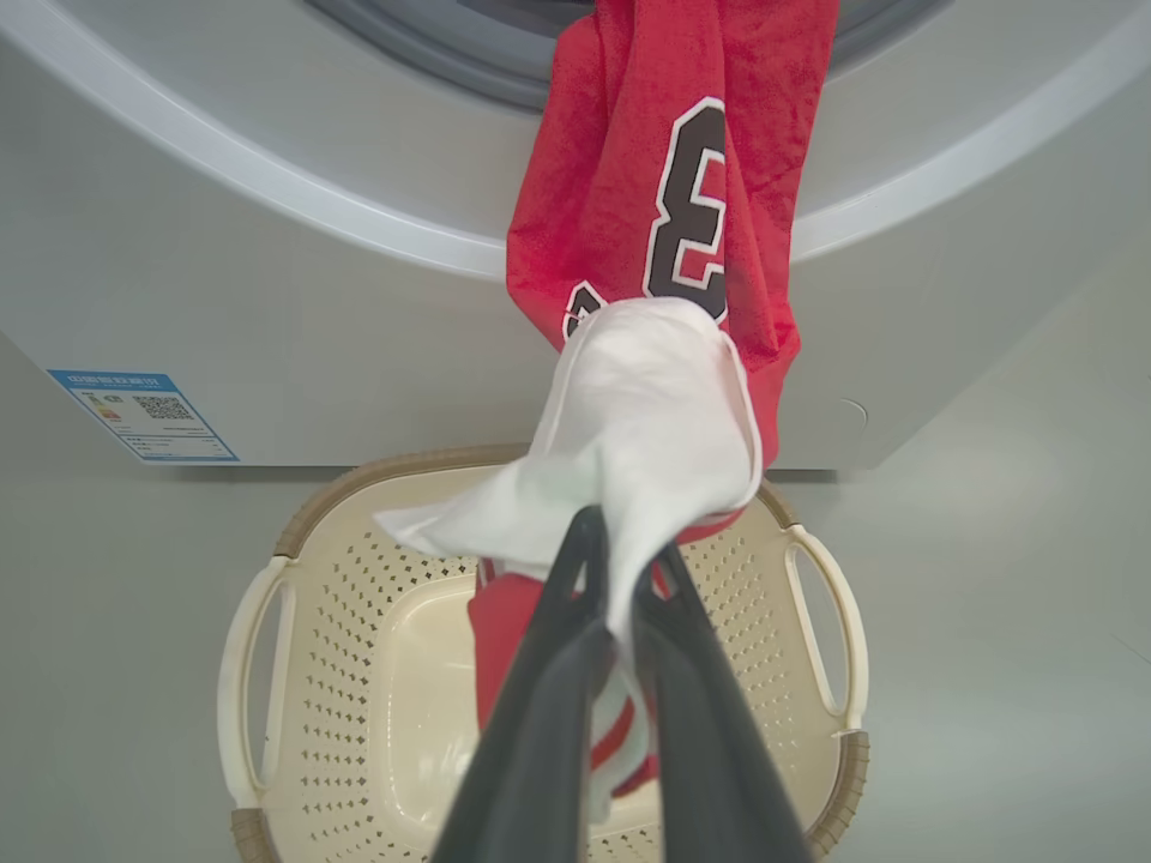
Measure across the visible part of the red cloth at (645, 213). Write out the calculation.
True size ~ 9.7 cm
Edges: (519, 199), (790, 231)
Size in the image = sqrt((790 - 519)**2 + (231 - 199)**2) = 273 px
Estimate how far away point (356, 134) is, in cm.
19.9
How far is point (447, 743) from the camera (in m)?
0.330
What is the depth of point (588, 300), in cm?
20.8
